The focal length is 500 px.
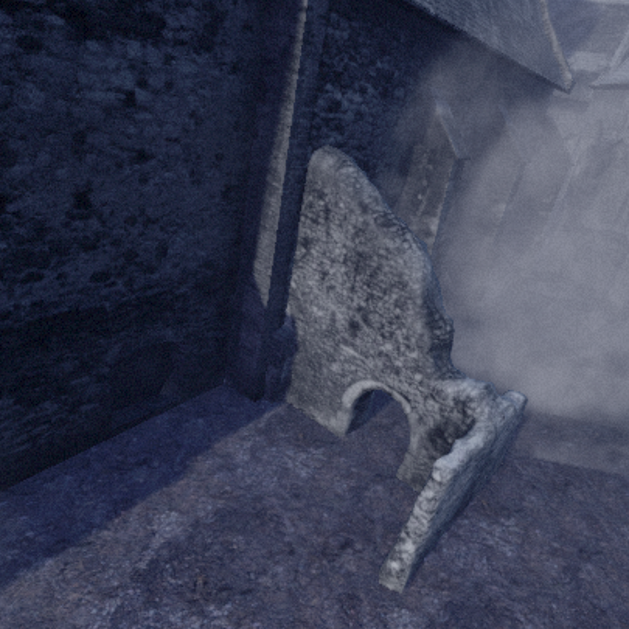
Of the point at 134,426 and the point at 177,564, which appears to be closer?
the point at 177,564

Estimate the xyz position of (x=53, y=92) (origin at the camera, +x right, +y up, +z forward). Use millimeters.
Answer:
(-2714, 2290, 5515)

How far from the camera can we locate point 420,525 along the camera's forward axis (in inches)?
236

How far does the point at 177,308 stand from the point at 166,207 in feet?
5.51

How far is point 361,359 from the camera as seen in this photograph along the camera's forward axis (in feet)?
27.2

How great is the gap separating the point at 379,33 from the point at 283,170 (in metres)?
2.88

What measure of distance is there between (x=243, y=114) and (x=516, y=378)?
9020mm

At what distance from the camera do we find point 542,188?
700 inches

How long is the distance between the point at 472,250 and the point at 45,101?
12.0 m

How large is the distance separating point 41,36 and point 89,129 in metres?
0.95

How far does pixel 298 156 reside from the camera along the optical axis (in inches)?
315

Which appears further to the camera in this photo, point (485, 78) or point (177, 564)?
point (485, 78)

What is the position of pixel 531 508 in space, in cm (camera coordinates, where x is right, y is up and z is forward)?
(367, -329, 800)

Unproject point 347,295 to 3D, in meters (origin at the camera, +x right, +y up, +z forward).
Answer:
(0.55, 0.27, 8.24)

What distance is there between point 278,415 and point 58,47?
633cm

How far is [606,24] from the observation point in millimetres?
24915

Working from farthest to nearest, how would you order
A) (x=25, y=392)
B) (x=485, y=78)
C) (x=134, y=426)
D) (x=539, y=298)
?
(x=539, y=298)
(x=485, y=78)
(x=134, y=426)
(x=25, y=392)

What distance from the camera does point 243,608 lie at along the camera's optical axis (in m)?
5.64

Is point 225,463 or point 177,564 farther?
point 225,463

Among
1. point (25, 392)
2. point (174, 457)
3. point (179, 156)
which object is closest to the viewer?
point (25, 392)

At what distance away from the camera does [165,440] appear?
813 centimetres

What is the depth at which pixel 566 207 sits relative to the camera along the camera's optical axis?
19.9 metres

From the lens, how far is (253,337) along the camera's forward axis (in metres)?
9.13
